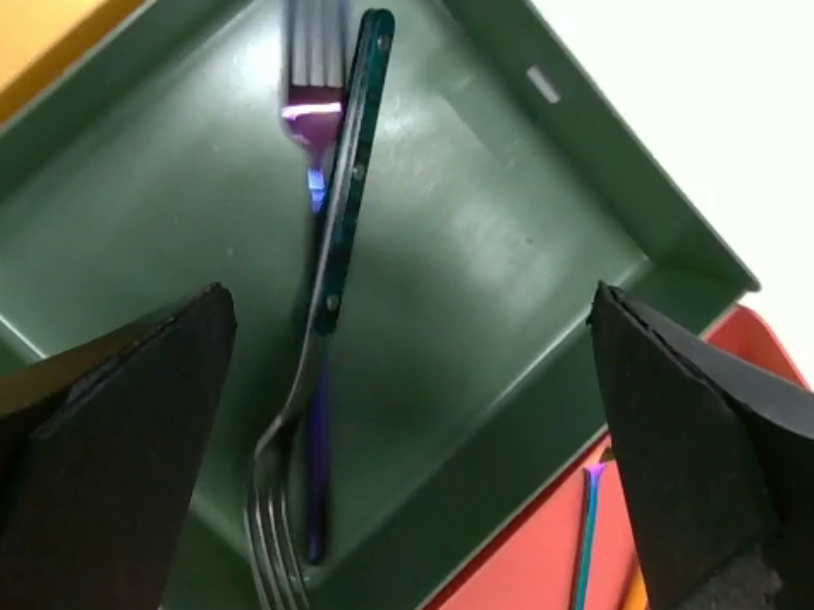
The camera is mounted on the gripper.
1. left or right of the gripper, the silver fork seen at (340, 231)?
left
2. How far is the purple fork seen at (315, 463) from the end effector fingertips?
12.7 cm
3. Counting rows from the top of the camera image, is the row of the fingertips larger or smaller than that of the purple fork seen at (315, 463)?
smaller
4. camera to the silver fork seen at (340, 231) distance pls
23.5 cm
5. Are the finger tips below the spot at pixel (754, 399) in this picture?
no
